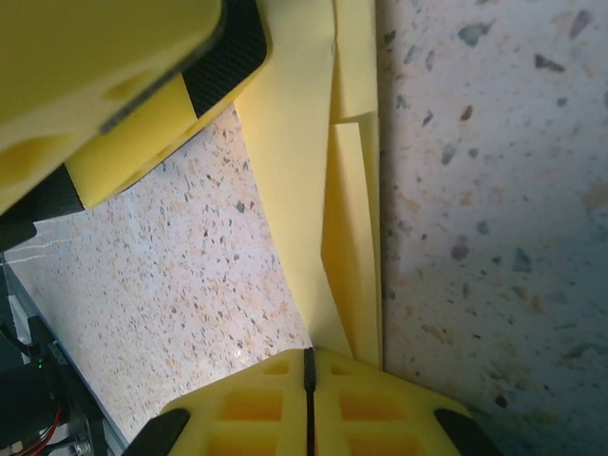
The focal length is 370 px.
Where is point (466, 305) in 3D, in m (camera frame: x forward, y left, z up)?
(0.066, -0.029, -0.013)

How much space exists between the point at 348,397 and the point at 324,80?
6.1 centimetres

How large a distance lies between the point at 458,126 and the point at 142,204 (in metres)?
0.132

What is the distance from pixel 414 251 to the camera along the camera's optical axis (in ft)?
0.232

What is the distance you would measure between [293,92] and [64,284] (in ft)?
0.970

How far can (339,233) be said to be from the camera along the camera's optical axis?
80mm

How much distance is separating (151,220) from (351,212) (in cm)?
10.5

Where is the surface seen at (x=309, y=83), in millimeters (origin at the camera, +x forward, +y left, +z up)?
(76, -1, 30)

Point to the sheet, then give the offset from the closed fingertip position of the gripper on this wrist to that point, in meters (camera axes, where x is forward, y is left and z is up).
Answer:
(294,190), offset (-0.007, 0.004, 0.044)

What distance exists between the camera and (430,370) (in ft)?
0.241

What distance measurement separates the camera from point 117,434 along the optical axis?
0.881 feet

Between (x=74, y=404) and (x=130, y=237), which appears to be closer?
(x=130, y=237)

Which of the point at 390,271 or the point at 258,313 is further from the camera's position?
the point at 258,313

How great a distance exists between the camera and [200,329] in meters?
0.140

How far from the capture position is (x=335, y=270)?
83 mm

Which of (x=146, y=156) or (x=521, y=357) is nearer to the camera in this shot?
(x=521, y=357)

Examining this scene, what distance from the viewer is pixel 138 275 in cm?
17.5

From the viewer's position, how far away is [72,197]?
93 mm
